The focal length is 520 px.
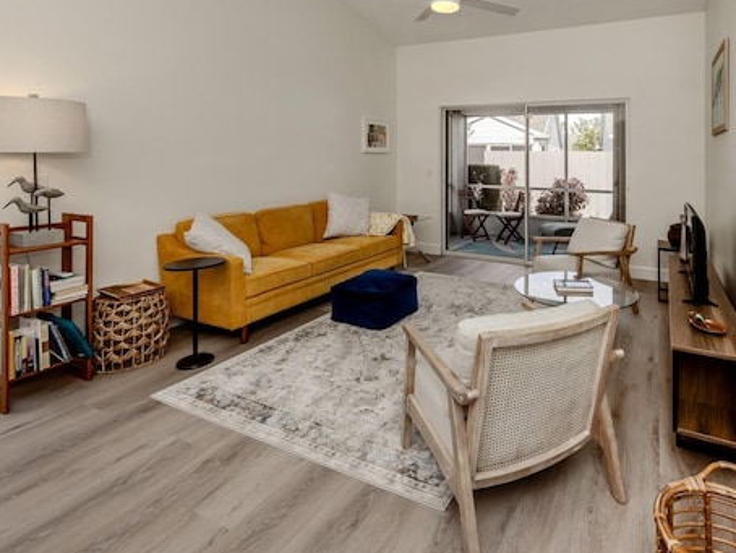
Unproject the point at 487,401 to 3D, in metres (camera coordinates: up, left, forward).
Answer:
(-0.41, -0.40, 1.76)

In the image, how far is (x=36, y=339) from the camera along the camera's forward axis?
3077 mm

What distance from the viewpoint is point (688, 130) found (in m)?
5.62

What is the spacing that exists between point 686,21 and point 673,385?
16.2 feet

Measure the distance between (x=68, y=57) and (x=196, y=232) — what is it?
4.79 feet

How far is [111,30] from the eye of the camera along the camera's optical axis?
3646 millimetres

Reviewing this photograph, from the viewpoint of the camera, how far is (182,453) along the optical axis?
8.32 feet

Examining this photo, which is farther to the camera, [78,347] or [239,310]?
[239,310]

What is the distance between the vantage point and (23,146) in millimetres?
2830

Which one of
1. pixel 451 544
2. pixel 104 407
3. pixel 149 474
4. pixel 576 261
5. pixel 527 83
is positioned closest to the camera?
pixel 451 544

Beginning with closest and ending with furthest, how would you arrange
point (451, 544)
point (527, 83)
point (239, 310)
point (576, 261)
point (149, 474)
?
point (451, 544) < point (149, 474) < point (239, 310) < point (576, 261) < point (527, 83)

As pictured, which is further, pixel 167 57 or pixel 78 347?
pixel 167 57

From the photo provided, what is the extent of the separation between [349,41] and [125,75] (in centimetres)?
330

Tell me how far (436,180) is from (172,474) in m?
5.81

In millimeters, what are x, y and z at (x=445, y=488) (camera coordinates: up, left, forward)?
(-874, -321, 2208)

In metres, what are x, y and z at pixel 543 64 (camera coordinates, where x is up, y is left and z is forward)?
(2.68, -2.22, 6.28)

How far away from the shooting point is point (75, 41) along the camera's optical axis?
11.2ft

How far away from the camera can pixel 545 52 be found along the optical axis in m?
6.25

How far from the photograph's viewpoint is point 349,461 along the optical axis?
244cm

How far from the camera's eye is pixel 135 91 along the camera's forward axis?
12.7ft

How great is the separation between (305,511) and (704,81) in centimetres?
597

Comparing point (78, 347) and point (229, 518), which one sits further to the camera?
point (78, 347)

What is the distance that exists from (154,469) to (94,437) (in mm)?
501
